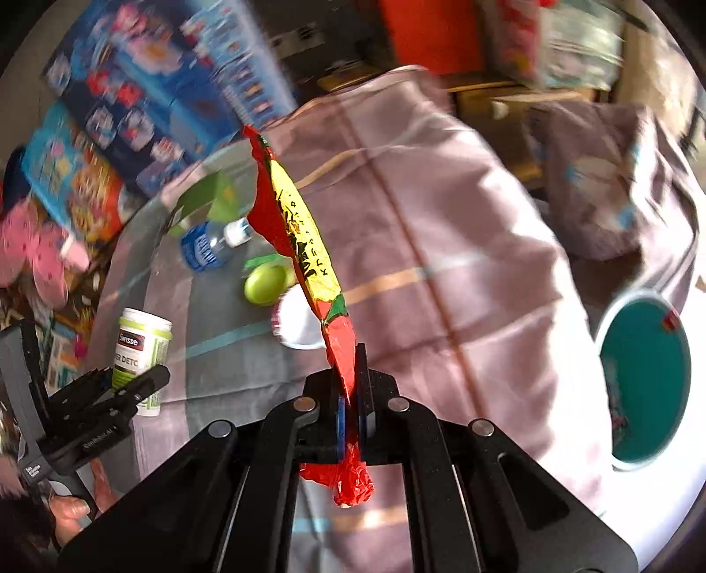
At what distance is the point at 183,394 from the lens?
0.862ft

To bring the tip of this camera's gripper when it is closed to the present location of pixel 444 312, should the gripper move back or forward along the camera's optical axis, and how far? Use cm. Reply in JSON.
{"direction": "forward", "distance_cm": 9.3}

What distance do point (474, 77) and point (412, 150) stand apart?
13.74 inches

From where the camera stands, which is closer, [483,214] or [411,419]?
[411,419]

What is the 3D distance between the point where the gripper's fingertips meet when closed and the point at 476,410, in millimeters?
122

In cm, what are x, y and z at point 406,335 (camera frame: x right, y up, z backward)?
(4.9, -4.3, -22.3)

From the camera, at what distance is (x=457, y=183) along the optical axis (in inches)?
10.26

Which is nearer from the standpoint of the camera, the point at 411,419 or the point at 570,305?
the point at 411,419

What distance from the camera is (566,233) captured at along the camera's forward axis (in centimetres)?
30.7

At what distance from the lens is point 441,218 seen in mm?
268

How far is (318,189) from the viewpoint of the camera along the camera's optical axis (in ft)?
1.171

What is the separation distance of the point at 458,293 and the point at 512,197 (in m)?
0.118

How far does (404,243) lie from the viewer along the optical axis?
269 mm

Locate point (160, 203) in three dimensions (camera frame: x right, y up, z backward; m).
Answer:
(-0.422, 0.181, -0.480)

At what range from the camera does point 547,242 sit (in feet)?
0.662

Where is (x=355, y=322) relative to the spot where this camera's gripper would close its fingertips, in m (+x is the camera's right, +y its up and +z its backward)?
(0.005, 0.001, -0.118)

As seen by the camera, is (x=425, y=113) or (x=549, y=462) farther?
(x=425, y=113)

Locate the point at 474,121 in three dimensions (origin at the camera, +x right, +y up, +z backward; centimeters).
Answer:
(26.8, 34.9, -46.0)

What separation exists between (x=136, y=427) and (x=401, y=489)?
1.184ft

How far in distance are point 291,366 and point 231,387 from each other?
0.247 feet

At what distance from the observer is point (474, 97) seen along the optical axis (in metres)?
0.409

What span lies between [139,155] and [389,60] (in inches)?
22.57

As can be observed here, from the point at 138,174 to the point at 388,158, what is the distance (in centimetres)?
53.1

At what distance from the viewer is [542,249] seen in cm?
19.9

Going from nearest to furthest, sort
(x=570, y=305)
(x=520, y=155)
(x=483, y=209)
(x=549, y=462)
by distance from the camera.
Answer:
(x=549, y=462) < (x=570, y=305) < (x=483, y=209) < (x=520, y=155)

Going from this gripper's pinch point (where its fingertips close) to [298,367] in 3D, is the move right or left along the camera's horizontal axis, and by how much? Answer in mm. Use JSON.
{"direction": "left", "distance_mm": 48}

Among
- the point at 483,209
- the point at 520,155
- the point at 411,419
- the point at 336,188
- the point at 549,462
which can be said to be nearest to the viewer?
the point at 411,419
